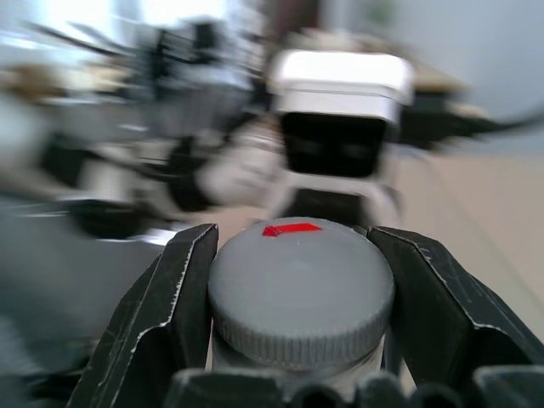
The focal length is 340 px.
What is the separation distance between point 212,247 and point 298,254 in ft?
0.080

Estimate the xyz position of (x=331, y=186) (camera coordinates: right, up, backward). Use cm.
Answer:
(2.9, 0.8, -15.2)

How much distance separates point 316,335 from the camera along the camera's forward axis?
67 millimetres

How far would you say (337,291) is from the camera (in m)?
0.077

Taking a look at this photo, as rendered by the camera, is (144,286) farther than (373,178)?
No

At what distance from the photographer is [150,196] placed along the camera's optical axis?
0.259 metres

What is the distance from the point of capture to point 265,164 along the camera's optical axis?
9.31 inches

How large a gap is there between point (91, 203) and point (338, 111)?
21.2 centimetres

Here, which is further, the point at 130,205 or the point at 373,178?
the point at 130,205

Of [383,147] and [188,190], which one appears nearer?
[383,147]

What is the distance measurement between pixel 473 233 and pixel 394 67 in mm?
417

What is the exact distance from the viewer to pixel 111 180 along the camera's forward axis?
0.844 feet

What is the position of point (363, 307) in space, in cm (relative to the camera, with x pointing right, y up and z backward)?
(2.1, -2.3, -7.3)

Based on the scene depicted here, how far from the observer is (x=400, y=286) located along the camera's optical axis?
81 mm

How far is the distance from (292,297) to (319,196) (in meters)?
0.083

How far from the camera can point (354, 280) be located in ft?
0.262

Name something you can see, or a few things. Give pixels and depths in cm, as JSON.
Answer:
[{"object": "lid", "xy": [302, 290], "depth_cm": 7.7}]

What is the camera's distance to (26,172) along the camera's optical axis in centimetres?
24.1
